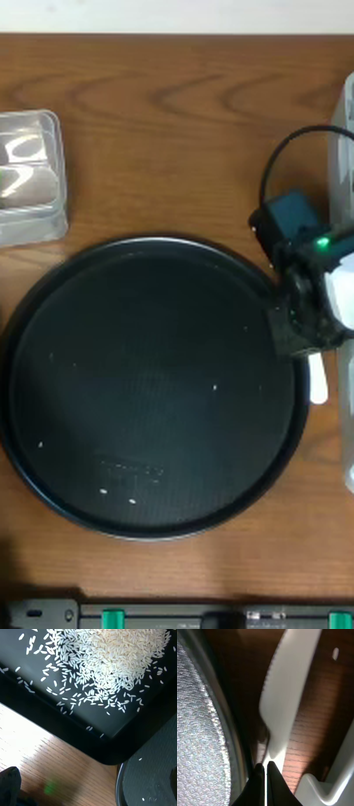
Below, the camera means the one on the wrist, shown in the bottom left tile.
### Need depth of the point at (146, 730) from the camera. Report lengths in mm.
Around 187 mm.

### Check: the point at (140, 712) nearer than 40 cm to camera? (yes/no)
yes

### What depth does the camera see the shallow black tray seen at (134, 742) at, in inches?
Around 7.6 in.

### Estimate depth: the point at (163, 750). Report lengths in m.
It's 0.234 m away.

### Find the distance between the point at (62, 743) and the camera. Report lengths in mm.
215 mm, roughly.

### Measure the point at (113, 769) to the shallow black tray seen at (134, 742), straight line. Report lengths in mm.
The distance is about 73 mm.

